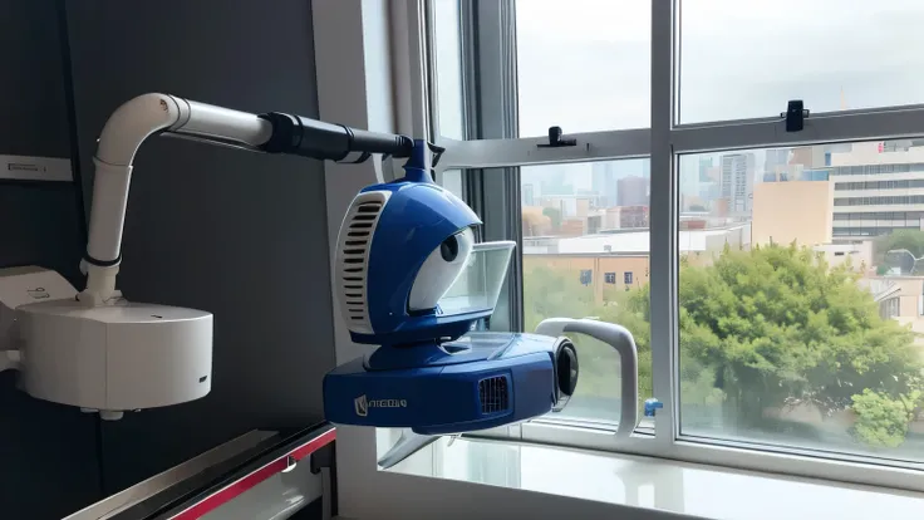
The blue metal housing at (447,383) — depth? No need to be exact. Approximately 62 in.
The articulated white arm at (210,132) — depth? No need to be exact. Approximately 58 in.
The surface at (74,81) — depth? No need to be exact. Approximately 65 in.
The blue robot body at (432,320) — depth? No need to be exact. Approximately 65 in.
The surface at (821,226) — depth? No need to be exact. Approximately 82 in.
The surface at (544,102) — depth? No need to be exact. Approximately 93 in.
